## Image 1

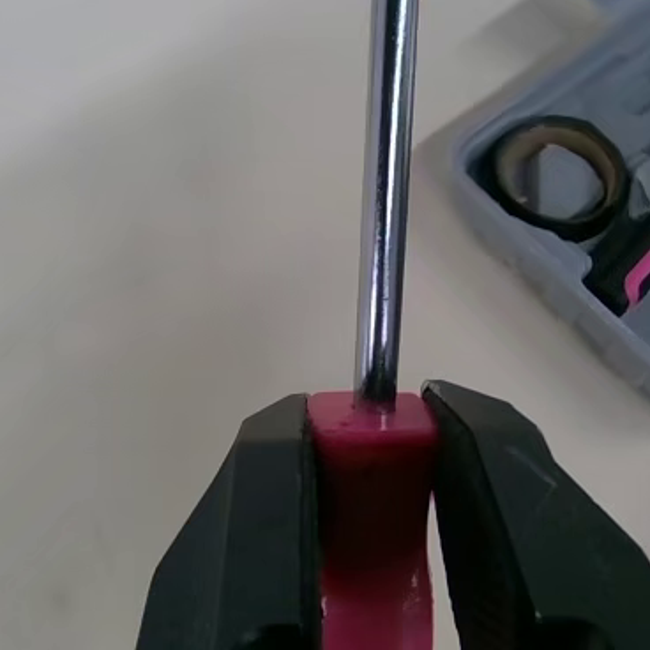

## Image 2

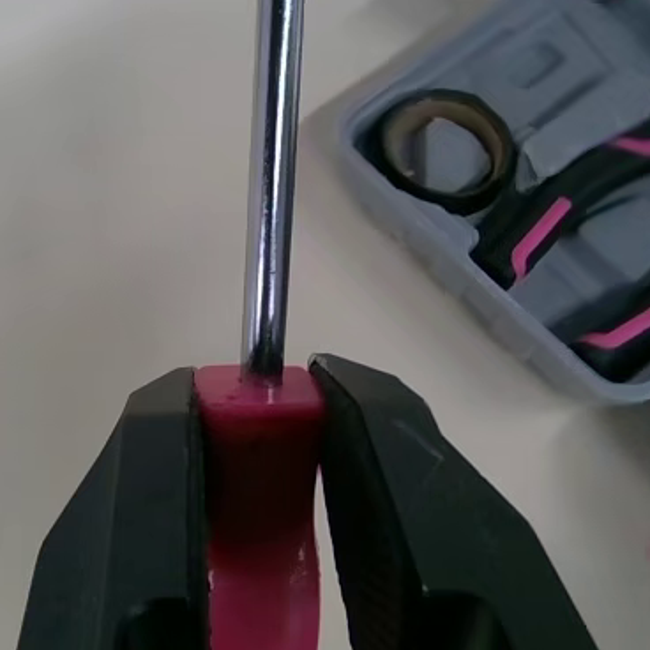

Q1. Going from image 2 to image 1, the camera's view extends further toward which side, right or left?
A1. Left.

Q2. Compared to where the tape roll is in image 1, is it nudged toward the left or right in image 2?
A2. Left.

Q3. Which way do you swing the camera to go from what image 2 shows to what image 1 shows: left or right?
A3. Left.

